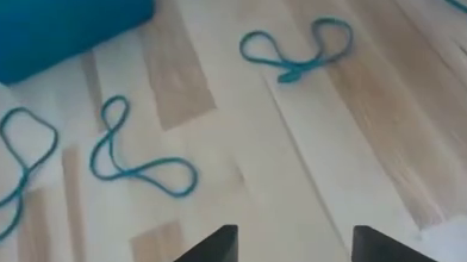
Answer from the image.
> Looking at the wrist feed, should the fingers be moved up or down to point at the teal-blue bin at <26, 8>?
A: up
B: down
A
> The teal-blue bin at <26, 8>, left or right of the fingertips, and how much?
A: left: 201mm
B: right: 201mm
A
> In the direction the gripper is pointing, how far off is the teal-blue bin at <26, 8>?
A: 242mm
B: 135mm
A
